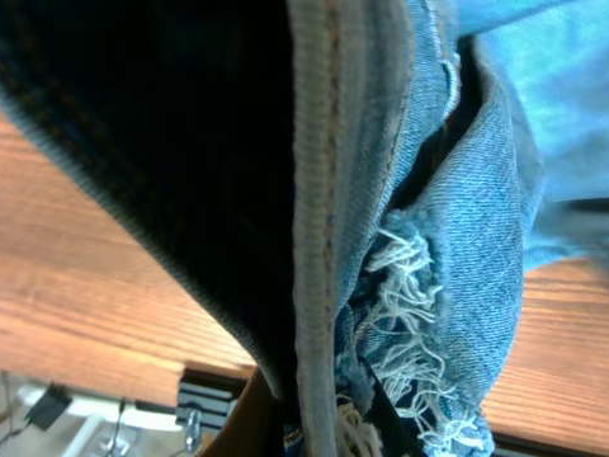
**Question:** What's the distance to pixel (70,415) from the camera position? Reply in plain English.
**Answer:** It's 1613 millimeters away.

**Question:** pixel (72,410) further than 3000 millimeters from cam
True or false?
**Answer:** false

**Question:** Please tell me the depth of pixel (574,422) as seen from the camera. Reply in plain English.
**Answer:** About 389 millimeters from the camera.

**Question:** Need depth of pixel (563,92) from the camera. Reply in plain English.
**Answer:** Roughly 278 millimeters.

**Question:** What depth does the camera see pixel (445,156) at? Reply in plain English.
**Answer:** That's 231 millimeters.

**Question:** Where along the depth axis is pixel (116,271), counting from the camera? Reply in plain English.
**Answer:** 368 millimeters or so.

**Question:** Tell me the distance from the camera to pixel (94,342). Reply in plain English.
**Answer:** Depth: 405 millimeters.

